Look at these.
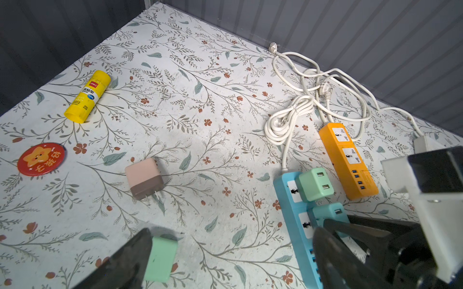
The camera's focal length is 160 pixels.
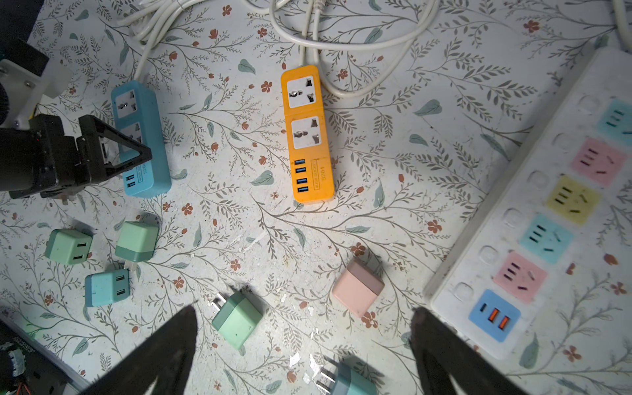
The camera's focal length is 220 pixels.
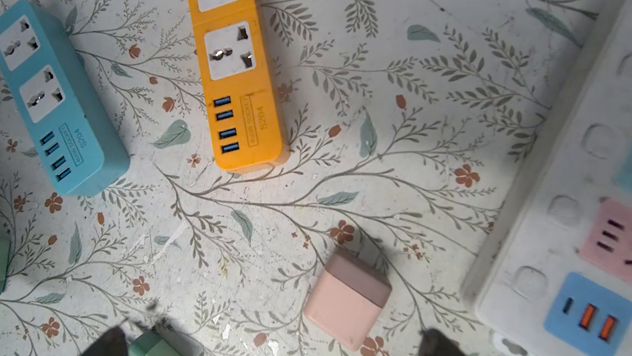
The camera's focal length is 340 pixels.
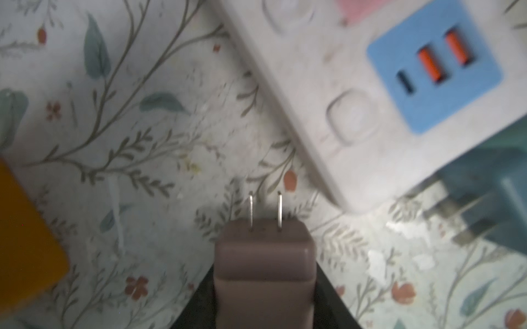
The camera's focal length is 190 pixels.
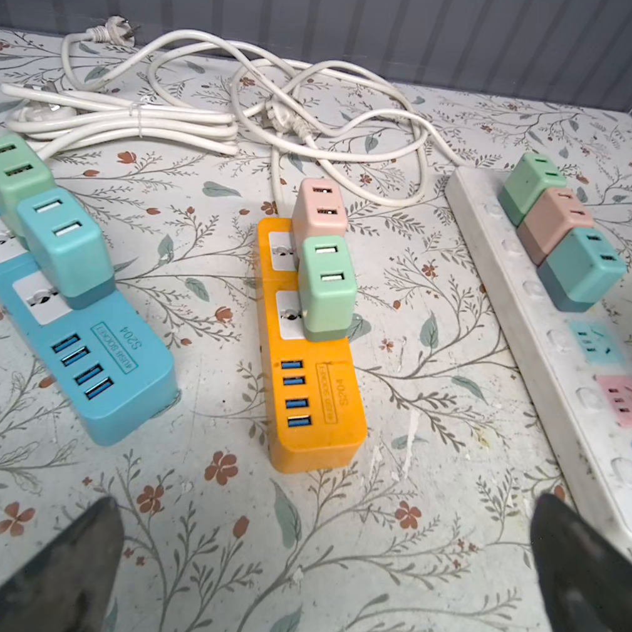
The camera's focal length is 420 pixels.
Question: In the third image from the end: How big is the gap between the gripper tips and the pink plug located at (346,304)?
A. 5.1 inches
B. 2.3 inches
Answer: A. 5.1 inches

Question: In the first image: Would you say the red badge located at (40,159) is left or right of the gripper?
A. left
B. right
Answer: A. left

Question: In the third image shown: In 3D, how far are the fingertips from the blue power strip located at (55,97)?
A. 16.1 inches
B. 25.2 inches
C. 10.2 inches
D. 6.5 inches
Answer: C. 10.2 inches

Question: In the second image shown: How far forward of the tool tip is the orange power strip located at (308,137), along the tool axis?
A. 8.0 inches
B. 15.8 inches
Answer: A. 8.0 inches

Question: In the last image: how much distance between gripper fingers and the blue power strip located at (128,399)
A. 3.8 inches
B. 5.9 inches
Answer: B. 5.9 inches

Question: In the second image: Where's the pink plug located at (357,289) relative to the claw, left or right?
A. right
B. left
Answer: A. right

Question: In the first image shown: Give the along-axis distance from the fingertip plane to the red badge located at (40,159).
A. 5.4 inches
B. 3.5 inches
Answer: A. 5.4 inches

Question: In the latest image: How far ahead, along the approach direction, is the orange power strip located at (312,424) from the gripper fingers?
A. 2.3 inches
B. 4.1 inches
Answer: B. 4.1 inches

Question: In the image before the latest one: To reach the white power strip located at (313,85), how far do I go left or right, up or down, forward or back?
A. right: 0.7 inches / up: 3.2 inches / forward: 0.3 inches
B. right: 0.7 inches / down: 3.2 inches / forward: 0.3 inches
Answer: A. right: 0.7 inches / up: 3.2 inches / forward: 0.3 inches

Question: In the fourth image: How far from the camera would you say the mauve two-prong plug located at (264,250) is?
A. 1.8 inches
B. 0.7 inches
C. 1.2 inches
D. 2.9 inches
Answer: D. 2.9 inches

